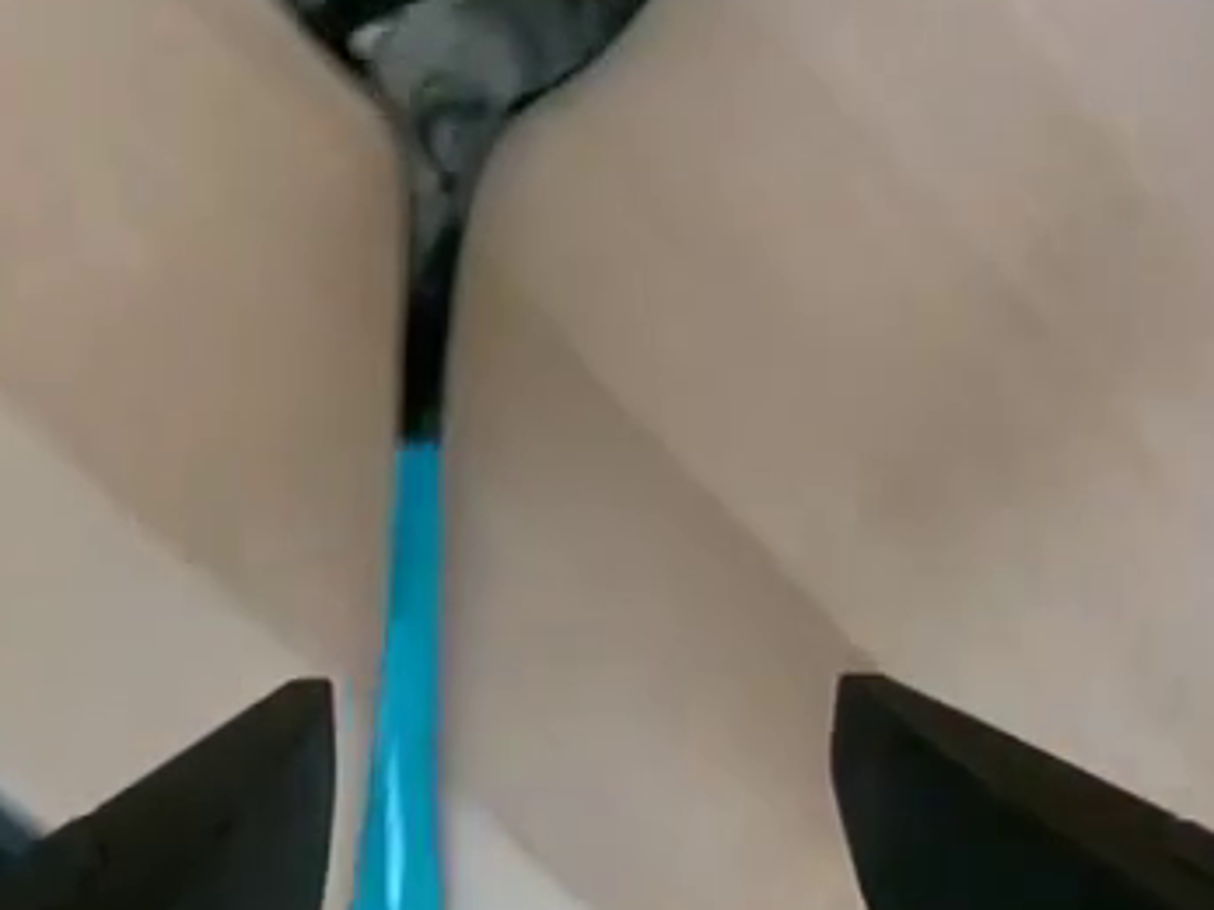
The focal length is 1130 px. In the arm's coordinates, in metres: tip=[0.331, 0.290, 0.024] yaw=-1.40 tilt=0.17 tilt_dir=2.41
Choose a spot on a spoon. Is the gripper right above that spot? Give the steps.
Spoon: at (407, 558)
Spot straight below the gripper: (583, 659)
Error right in the image ≈ -0.018 m
Error up in the image ≈ 0.012 m
Image right, in the arm's axes = (cos(yaw), sin(yaw)) = (cos(-1.40), sin(-1.40)) = (0.170, -0.985)
Image up, in the arm's axes = (-sin(yaw), cos(yaw)) = (0.985, 0.170)
Move = error right × image right + error up × image up = -0.018 × (0.170, -0.985) + 0.012 × (0.985, 0.170) = (0.009, 0.020) m
New position = tip + move = (0.331, 0.290) + (0.009, 0.020) = (0.340, 0.310) m
Distance to move = √(0.009² + 0.020²) = 0.022 m
Lined up (within 0.02 m)? 0.022 ≥ 0.02, so no
